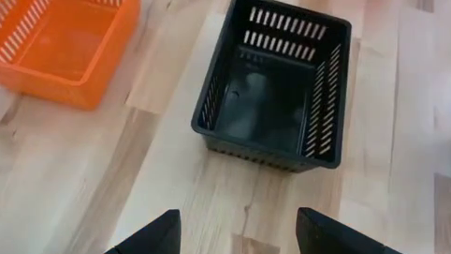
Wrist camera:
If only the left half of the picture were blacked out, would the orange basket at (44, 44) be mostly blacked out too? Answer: yes
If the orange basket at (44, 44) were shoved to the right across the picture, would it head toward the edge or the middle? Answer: the middle
